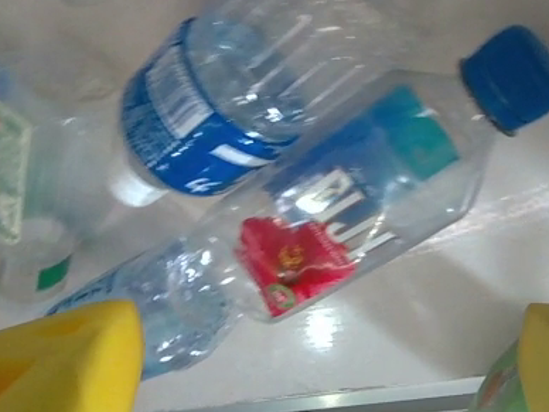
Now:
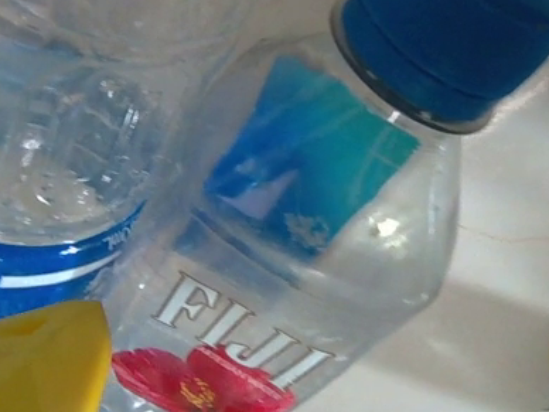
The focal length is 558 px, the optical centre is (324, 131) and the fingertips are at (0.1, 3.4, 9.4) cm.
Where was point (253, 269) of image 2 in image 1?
[383, 171]
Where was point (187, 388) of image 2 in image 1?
[285, 252]
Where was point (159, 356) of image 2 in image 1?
[279, 226]
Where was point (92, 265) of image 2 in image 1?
[259, 161]
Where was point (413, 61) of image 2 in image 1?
[496, 94]
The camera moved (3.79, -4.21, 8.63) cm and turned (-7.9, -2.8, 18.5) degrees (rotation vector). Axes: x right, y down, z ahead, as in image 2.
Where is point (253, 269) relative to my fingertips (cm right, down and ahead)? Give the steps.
In image 1: (383, 171)
Lens distortion: small
Corrected for the turn = (383, 171) rotated by (7.9, 2.8, -18.5) degrees = (408, 70)
Shift in y = 70 - 269 = -199 px
Pixels from centre = 70 - 131 = -61 px
Depth = (focal length · move down - pixels from centre · move ahead) / shift = (558 · (-4.21) - (-61) · 8.63) / (-199) = (-2349.18 - (-526.43)) / (-199) = -1822.75 / (-199) = 9.2 cm
Right of the camera = (x - centre x) · depth / focal length = (253 - 324) · 9.2 / 558 = -1.2 cm
Down from the camera = (y - centre y) · depth / focal length = (269 - 131) · 9.2 / 558 = 2.3 cm
Offset = (right, down, depth) - fingertips = (-1.2, 2.3, 9.2) - (0.1, 3.4, 9.4) = (-1.3, -1.1, -0.2) cm
Between the fingers? maybe
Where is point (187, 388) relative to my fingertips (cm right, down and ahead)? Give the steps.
In image 1: (285, 252)
Lens distortion: small
Corrected for the turn = (285, 252) rotated by (7.9, 2.8, -18.5) degrees = (340, 176)
Shift in y = 176 - 388 = -212 px
Pixels from centre = 176 - 131 = 45 px
Depth = (focal length · move down - pixels from centre · move ahead) / shift = (558 · (-4.21) - 45 · 8.63) / (-212) = (-2349.18 - 388.35) / (-212) = -2737.53 / (-212) = 12.9 cm
Right of the camera = (x - centre x) · depth / focal length = (187 - 324) · 12.9 / 558 = -3.2 cm
Down from the camera = (y - centre y) · depth / focal length = (388 - 131) · 12.9 / 558 = 5.9 cm
Offset = (right, down, depth) - fingertips = (-3.2, 5.9, 12.9) - (0.1, 3.4, 9.4) = (-3.3, 2.5, 3.5) cm
Between the fingers? no
